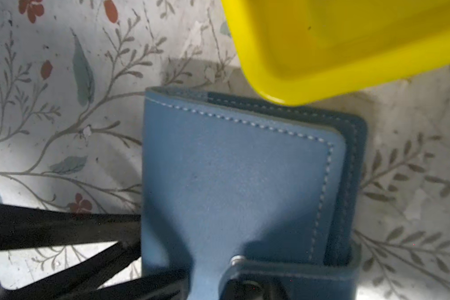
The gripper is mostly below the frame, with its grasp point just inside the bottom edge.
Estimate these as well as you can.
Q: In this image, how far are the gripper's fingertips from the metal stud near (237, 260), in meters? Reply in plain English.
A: Distance from the fingertips to the metal stud near (237, 260): 0.012m.
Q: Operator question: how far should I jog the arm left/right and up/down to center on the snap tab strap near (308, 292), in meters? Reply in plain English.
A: Getting the TCP in line with the snap tab strap near (308, 292) takes 0.015m to the right and 0.005m up.
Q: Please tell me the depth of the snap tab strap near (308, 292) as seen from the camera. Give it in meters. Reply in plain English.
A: From the lens, the snap tab strap near (308, 292) is about 0.091m away.
